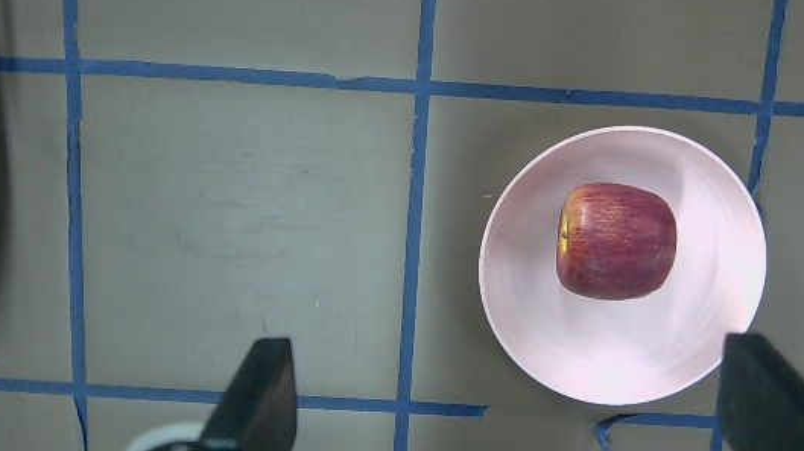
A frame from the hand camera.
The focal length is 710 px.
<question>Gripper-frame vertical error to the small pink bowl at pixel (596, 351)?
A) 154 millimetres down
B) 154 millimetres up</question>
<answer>A</answer>
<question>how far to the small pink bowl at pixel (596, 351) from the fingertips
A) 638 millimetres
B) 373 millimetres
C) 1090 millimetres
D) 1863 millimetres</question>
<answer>B</answer>
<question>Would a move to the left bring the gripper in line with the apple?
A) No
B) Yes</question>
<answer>A</answer>
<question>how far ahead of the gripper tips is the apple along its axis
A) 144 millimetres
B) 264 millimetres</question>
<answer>B</answer>
